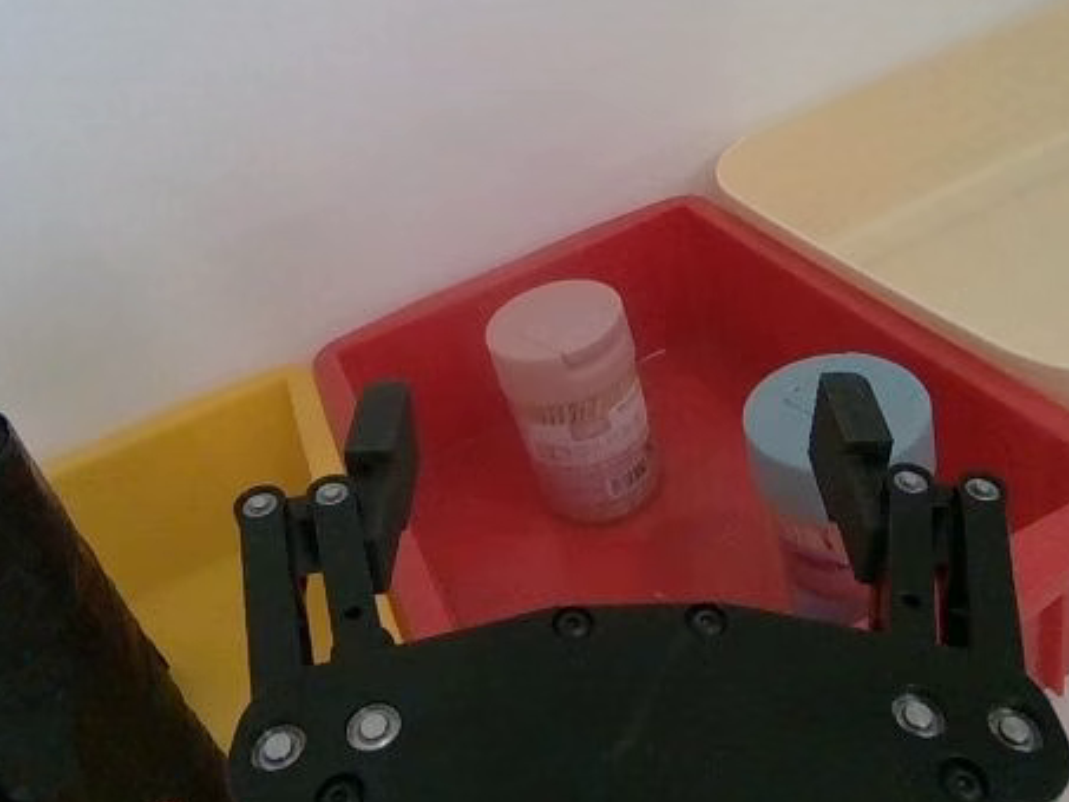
Measured along its longest side, the pink jar located at (574, 397) is about 9.2 cm.
The span of the pink jar located at (574, 397) from edge to edge is 4.6 cm.
Between the blue-lidded jar located at (779, 430) and the pink jar located at (574, 397), the one more in the foreground is the blue-lidded jar.
